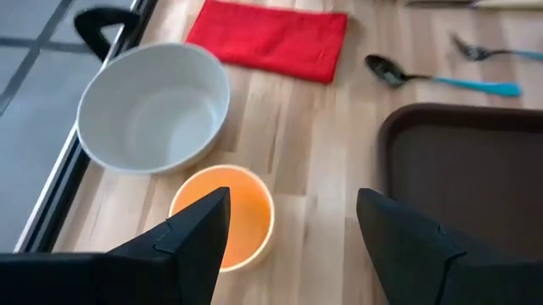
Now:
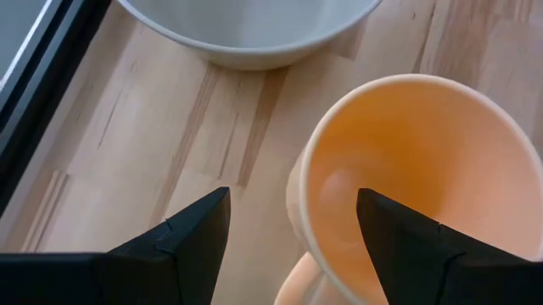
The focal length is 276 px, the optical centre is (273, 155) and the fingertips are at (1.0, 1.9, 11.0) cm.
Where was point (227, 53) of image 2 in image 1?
[160, 171]
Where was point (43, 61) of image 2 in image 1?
[58, 192]
